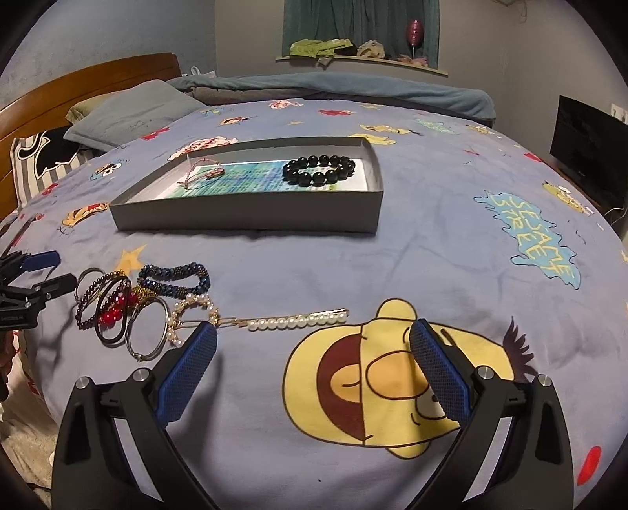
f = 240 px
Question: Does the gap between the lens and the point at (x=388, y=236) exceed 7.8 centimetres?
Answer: Yes

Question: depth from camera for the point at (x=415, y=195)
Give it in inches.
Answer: ~9.4 inches

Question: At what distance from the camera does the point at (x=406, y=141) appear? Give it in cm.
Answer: ~42.3 centimetres

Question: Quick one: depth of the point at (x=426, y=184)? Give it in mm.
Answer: ~261 millimetres

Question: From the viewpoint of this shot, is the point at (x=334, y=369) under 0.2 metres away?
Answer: Yes

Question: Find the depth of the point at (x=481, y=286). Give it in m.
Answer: ~0.137 metres

